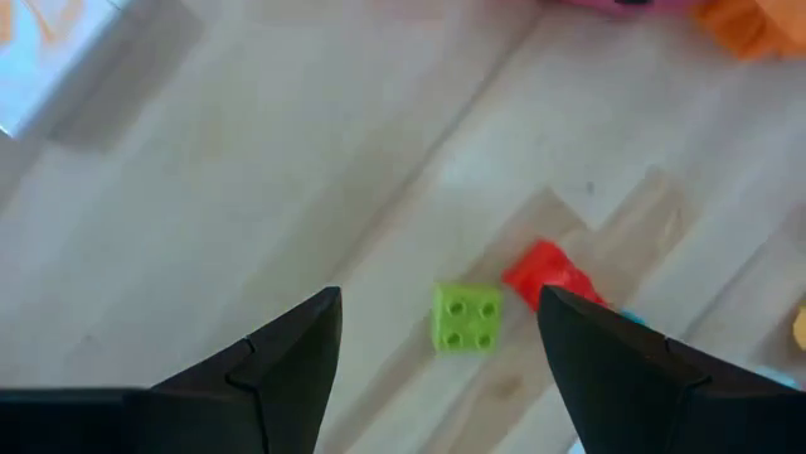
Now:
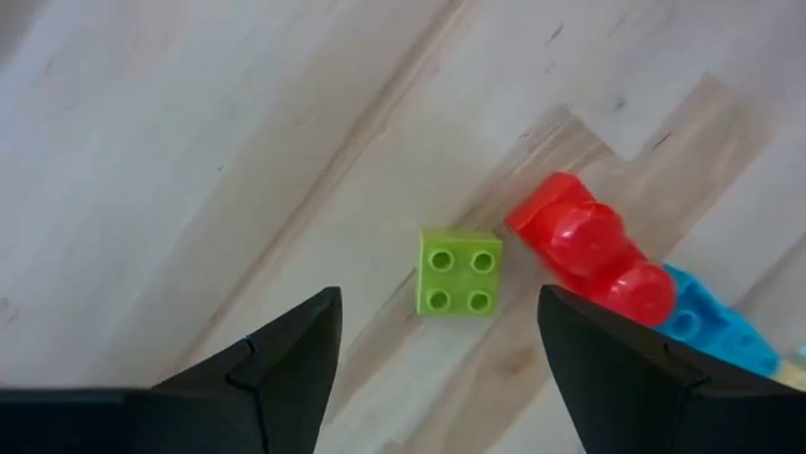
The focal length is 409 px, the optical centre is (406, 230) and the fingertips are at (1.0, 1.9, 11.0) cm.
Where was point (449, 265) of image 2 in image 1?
[462, 312]
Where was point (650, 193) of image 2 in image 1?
[611, 256]
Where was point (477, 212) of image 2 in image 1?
[480, 270]
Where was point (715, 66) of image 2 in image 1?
[660, 159]
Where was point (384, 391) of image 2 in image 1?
[401, 413]
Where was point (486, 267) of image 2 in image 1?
[490, 314]
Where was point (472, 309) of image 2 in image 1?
[479, 347]
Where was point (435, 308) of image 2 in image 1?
[450, 346]
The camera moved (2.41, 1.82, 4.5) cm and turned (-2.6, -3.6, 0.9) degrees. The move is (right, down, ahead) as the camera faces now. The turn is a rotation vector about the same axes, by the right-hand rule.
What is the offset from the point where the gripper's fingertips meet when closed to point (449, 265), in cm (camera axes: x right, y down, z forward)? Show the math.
Same point in image 1: (462, 312)
Lens distortion: small
Corrected for the turn = (462, 312) rotated by (2.6, 3.6, -0.9) degrees = (489, 293)
Parallax in x = 489 - 449 = 40 px
Pixels from centre = 489 - 406 = 83 px
Depth = (focal length · move right - pixels from centre · move ahead) / parallax = (409 · 2.41 - 83 · 4.5) / 40 = (985.69 - 373.5) / 40 = 612.19 / 40 = 15.3 cm
Right of the camera = (x - centre x) · depth / focal length = (449 - 406) · 15.3 / 409 = 1.6 cm
Down from the camera = (y - centre y) · depth / focal length = (265 - 230) · 15.3 / 409 = 1.3 cm
Offset = (right, down, depth) - fingertips = (1.6, 1.3, 15.3) - (1.0, 1.9, 11.0) = (0.6, -0.6, 4.3) cm
Between the fingers? no
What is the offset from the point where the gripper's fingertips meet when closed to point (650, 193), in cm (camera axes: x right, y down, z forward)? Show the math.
Same point in image 1: (611, 256)
Lens distortion: small
Corrected for the turn = (611, 256) rotated by (2.6, 3.6, -0.9) degrees = (644, 234)
Parallax in y = 234 - 193 = 41 px
Pixels from centre = 234 - 230 = 4 px
Depth = (focal length · move down - pixels from centre · move ahead) / parallax = (409 · 1.82 - 4 · 4.5) / 41 = (744.38 - 18) / 41 = 726.38 / 41 = 17.7 cm
Right of the camera = (x - centre x) · depth / focal length = (650 - 406) · 17.7 / 409 = 10.6 cm
Down from the camera = (y - centre y) · depth / focal length = (193 - 230) · 17.7 / 409 = -1.6 cm
Offset = (right, down, depth) - fingertips = (10.6, -1.6, 17.7) - (1.0, 1.9, 11.0) = (9.6, -3.5, 6.7) cm
Between the fingers? no
